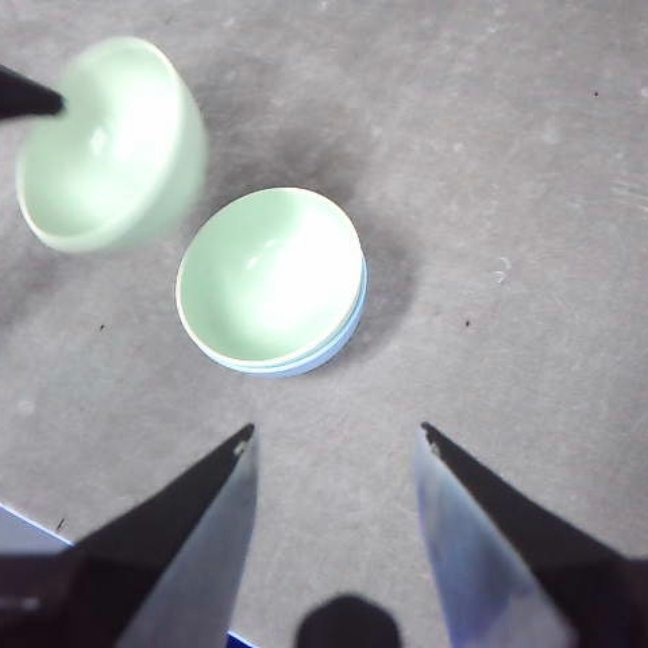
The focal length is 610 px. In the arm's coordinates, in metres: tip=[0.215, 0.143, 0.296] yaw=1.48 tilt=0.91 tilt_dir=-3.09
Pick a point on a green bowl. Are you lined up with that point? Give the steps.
Green bowl: pixel (110, 172)
Where the gripper would land, going straight down: (410, 594)
Error right in the picture: about -0.201 m
Error up in the picture: about 0.274 m
Picture right, in the arm's axes = (cos(yaw), sin(yaw)) = (cos(1.48), sin(1.48)) = (0.091, 0.996)
Picture up, in the arm's axes = (-sin(yaw), cos(yaw)) = (-0.996, 0.091)
Move = error right * picture right + error up * picture up = -0.201 * (0.091, 0.996) + 0.274 * (-0.996, 0.091) = (-0.291, -0.175) m
Goal = tip + move = (0.215, 0.143) + (-0.291, -0.175) = (-0.076, -0.032) m
Length of the move = sqrt((-0.291)^2 + (-0.175)^2) = 0.340 m
Lined up (within 0.02 m)? 0.340 >= 0.02, so no
